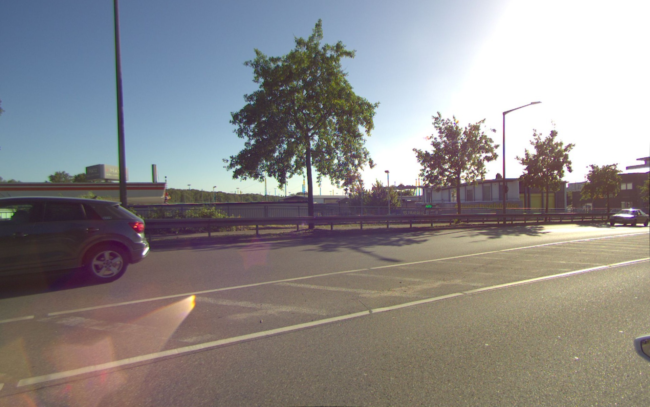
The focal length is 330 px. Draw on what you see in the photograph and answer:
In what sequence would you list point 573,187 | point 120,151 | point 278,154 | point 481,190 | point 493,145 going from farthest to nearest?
point 481,190, point 573,187, point 493,145, point 278,154, point 120,151

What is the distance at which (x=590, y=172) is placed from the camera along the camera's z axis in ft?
120

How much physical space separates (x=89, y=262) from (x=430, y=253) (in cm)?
864

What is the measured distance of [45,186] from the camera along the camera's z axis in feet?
59.3

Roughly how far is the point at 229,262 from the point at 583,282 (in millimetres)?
7730

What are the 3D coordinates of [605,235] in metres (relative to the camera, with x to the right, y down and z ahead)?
(14.41, 1.48, 17.25)

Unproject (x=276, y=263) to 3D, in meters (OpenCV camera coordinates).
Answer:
(-1.22, 1.32, 8.00)

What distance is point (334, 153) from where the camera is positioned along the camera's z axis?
18.5 m

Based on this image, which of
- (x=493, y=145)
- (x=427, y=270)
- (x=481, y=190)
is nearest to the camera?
(x=427, y=270)

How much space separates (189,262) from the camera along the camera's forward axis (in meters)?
7.17

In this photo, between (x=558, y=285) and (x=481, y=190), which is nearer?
(x=558, y=285)

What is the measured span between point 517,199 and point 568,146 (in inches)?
792

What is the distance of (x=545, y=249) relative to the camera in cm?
1165

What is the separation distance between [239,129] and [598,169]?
134ft

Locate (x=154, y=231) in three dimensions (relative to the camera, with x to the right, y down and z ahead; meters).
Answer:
(-3.43, 0.48, 6.61)

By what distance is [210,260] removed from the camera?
8.01 metres

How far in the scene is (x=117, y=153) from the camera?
10.5 metres

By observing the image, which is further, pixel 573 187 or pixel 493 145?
pixel 573 187

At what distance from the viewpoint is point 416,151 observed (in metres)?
24.2

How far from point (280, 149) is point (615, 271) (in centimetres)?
1457

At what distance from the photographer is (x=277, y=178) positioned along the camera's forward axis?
1830cm

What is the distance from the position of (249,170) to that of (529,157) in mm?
27260

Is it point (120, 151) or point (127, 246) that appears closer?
point (127, 246)
